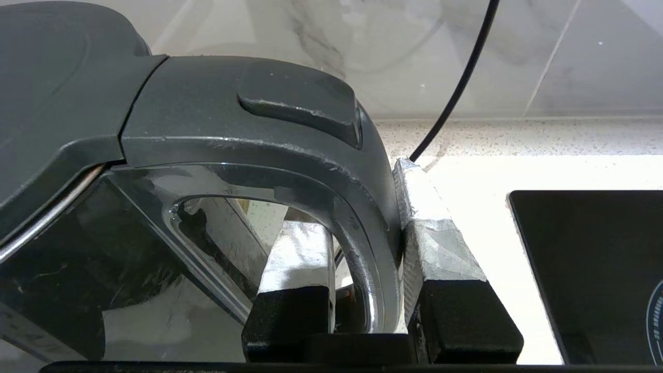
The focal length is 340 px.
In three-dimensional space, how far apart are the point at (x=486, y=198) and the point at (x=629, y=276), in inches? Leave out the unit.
5.4
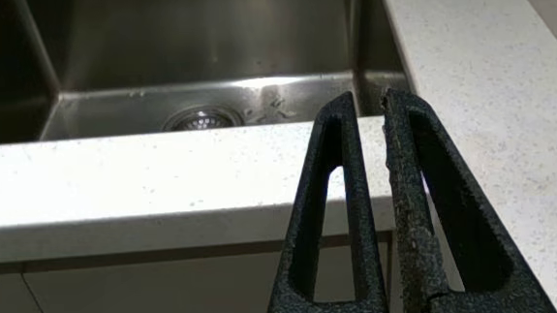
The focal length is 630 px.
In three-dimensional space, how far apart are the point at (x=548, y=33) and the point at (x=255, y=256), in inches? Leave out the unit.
14.5
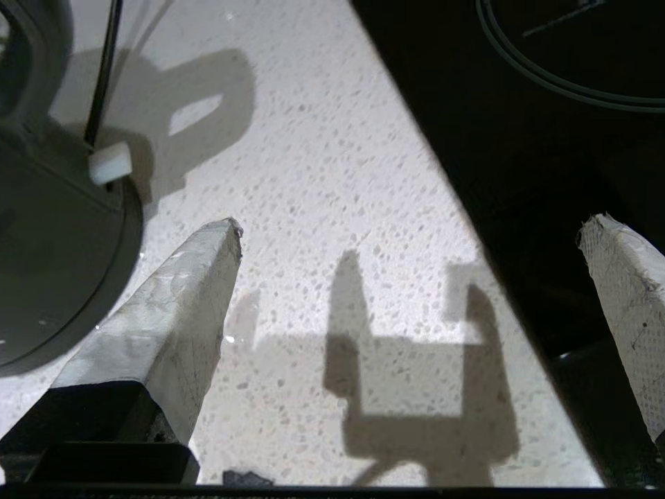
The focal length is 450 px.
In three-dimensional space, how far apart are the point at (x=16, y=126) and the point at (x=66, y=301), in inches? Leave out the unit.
3.5
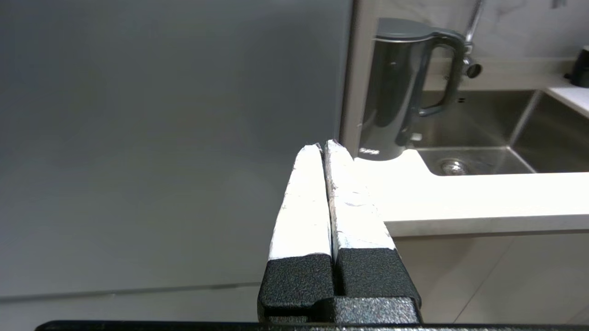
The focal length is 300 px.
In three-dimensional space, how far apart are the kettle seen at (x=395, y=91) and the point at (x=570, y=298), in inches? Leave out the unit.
25.9
